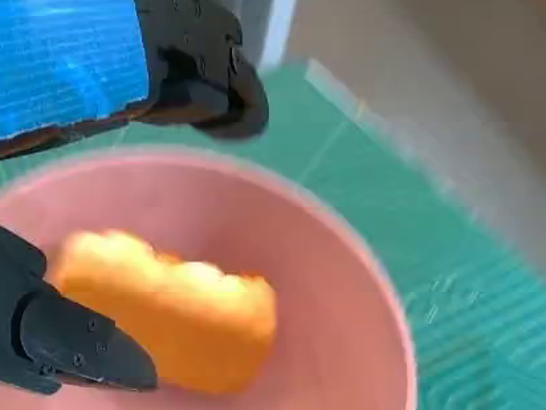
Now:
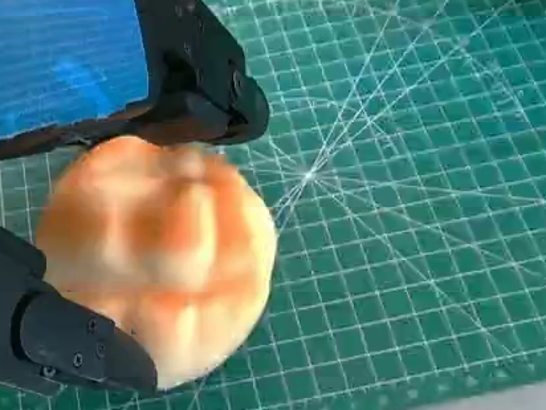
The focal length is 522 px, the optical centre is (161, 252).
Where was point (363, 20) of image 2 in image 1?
out of view
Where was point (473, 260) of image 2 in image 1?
out of view
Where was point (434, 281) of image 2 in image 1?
out of view
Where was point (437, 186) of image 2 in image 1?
out of view
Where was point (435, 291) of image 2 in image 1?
out of view
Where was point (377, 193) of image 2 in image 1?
out of view
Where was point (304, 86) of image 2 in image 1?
out of view
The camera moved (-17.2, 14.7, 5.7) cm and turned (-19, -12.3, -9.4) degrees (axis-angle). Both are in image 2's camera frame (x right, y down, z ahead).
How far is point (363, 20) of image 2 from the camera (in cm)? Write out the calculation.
In image 1: out of view, so can't triangulate
Depth ≈ 21.9 cm
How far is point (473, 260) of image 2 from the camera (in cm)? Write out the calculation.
In image 1: out of view, so can't triangulate
Depth ≈ 18.4 cm
